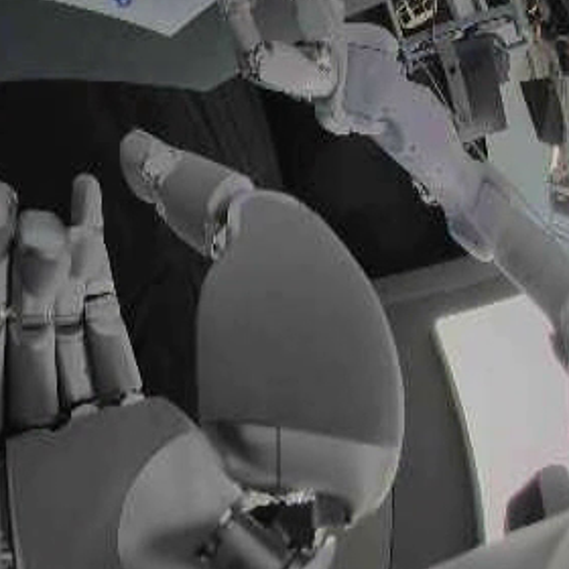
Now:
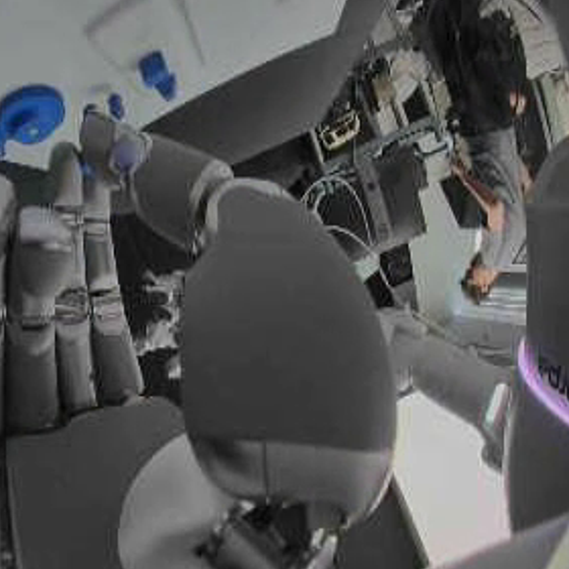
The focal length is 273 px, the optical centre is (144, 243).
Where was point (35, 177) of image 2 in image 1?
[139, 41]
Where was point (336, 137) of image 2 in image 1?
[413, 15]
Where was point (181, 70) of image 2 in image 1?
out of view
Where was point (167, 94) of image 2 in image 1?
out of view
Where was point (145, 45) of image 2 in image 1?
out of view
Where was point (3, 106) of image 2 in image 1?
out of view
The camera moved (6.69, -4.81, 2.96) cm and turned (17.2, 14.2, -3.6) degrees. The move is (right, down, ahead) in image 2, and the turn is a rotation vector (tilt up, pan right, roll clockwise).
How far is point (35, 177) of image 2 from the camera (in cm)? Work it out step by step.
Same point in image 1: (139, 41)
Lens distortion: too large to triangulate
Estimated depth ≈ 37.5 cm
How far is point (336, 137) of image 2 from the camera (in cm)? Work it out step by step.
Same point in image 1: (413, 15)
Lens distortion: too large to triangulate
Estimated depth ≈ 158.8 cm
